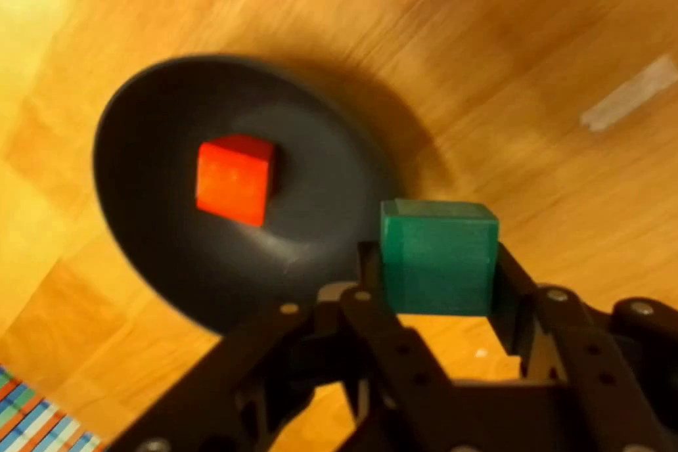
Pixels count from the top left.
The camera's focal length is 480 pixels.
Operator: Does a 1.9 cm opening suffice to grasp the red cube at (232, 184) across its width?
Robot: No
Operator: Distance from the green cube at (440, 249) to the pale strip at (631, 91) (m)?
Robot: 0.149 m
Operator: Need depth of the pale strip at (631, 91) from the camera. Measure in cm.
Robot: 22.8 cm
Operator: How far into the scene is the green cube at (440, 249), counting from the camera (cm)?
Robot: 15.1 cm
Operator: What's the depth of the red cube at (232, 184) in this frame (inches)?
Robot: 11.4 in
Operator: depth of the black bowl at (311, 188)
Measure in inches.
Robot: 12.0 in
